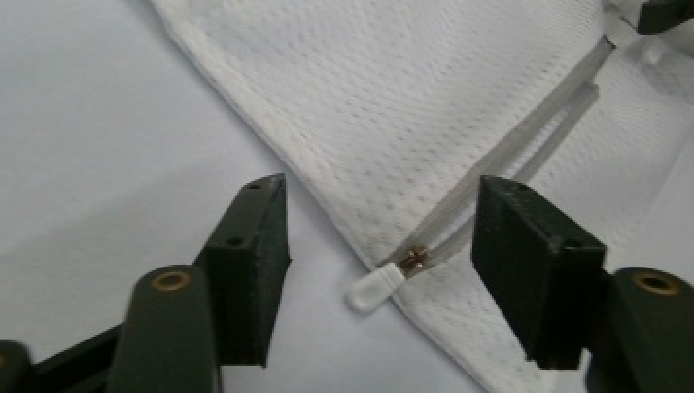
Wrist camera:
What depth does the camera see the surface at (269,255) at? Roughly is fine. Answer: 86 mm
From this vantage point, how far off is the surface at (59,390)? Roughly is fine. Answer: 62 mm
Please give distance of the surface at (387,224) from the surface at (630,191). Roughly is fine. Answer: 159 mm
